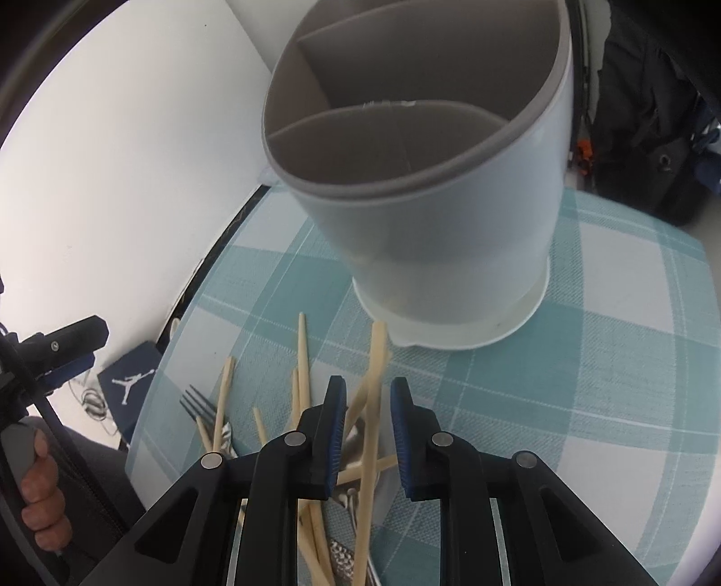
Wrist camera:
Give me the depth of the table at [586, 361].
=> 11.2 centimeters
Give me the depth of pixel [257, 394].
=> 16.5 centimeters
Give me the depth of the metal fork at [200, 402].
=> 17.5 centimeters
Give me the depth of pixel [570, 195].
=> 16.0 centimeters
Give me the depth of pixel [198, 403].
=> 17.5 centimeters
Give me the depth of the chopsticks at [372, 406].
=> 13.1 centimeters
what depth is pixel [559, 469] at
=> 9.4 centimeters
